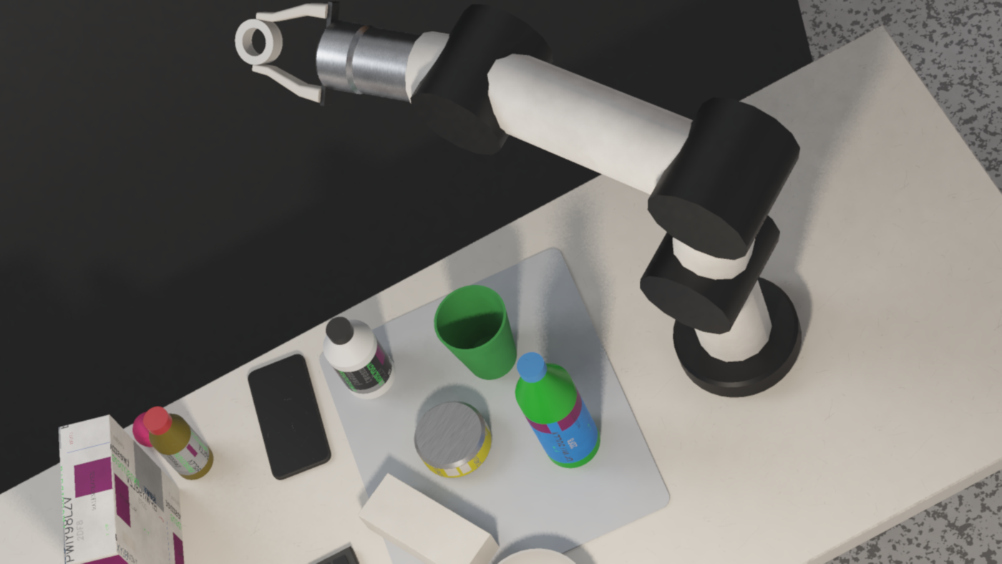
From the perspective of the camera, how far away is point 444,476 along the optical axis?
102.11 inches

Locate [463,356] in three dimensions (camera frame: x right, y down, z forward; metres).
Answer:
(-0.043, 0.085, 2.576)

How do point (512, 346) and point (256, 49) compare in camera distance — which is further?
point (256, 49)

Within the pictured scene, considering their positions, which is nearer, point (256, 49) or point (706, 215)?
point (706, 215)

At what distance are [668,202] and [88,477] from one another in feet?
2.418

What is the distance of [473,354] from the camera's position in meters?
2.565

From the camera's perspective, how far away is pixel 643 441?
2.559 meters

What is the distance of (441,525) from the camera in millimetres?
2527

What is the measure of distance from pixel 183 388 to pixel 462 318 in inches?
33.93

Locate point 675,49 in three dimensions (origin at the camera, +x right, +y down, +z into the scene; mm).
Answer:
(248, -330, 3221)

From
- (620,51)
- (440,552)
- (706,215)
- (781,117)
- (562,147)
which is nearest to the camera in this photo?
(706,215)

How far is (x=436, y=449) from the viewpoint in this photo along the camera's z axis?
2581mm

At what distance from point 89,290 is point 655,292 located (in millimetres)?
995

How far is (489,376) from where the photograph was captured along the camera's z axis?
2.634 meters

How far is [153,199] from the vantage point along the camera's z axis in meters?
3.001

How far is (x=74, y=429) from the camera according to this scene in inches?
98.87

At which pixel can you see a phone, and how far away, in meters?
(289, 416), 2.685 meters

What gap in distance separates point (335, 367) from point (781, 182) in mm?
646

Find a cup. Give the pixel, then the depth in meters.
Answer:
(477,331), 2.658 meters
